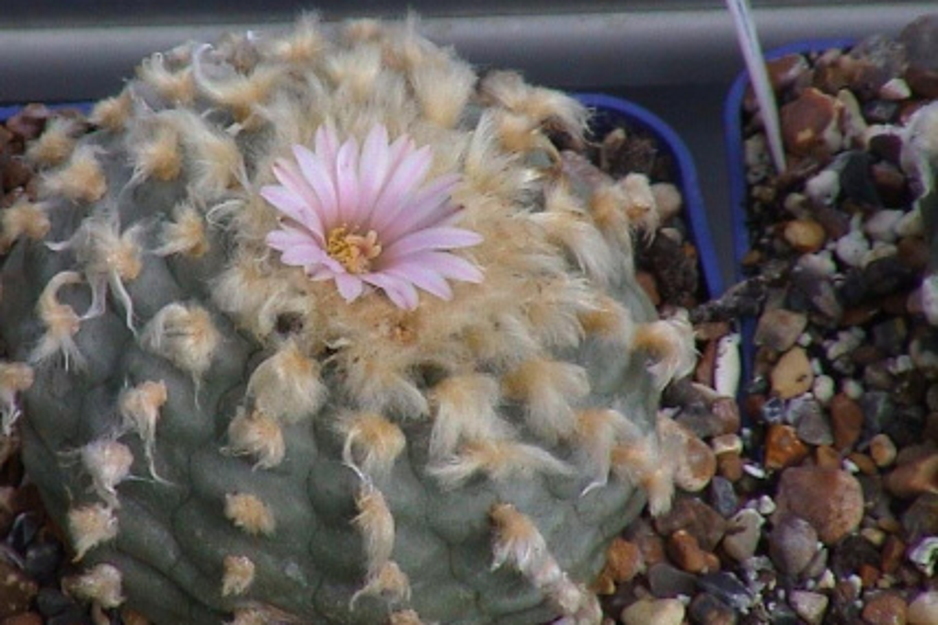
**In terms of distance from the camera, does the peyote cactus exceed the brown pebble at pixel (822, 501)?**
No.

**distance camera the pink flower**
~27.0 centimeters.

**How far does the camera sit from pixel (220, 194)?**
~27.2 centimeters.

